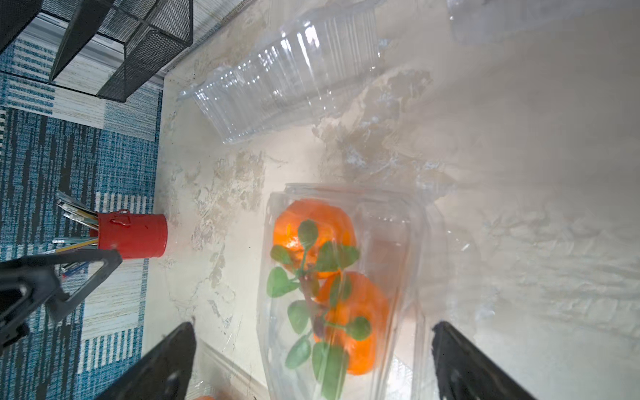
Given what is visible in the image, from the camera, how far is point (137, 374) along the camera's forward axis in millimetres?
67

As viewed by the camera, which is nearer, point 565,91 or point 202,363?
point 565,91

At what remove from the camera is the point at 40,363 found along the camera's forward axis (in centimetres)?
50.1

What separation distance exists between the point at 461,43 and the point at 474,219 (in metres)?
0.13

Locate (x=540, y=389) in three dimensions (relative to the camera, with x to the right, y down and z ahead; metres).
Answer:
(0.134, 0.108, 0.152)

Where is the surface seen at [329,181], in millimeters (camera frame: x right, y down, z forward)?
(10, -18, 263)

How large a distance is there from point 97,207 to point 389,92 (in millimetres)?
692

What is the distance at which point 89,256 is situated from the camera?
23.9 centimetres

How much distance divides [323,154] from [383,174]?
75mm

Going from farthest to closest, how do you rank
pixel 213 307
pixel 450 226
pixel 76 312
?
1. pixel 76 312
2. pixel 213 307
3. pixel 450 226

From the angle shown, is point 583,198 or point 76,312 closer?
point 583,198

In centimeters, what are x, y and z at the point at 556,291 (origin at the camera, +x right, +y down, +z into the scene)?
(14.3, 5.1, 15.1)

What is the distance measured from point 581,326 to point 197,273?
469 mm

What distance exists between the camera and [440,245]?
0.19 metres

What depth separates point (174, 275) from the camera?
1.610 ft

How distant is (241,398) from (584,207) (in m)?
0.41

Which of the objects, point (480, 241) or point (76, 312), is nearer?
point (480, 241)

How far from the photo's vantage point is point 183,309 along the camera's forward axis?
1.491 ft

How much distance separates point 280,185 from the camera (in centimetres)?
31.1

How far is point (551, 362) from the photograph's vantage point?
15.0cm

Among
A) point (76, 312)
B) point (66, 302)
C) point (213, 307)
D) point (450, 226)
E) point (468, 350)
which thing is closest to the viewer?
point (468, 350)

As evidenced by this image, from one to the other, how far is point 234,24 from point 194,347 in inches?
18.32

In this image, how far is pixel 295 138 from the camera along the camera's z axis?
0.30 m
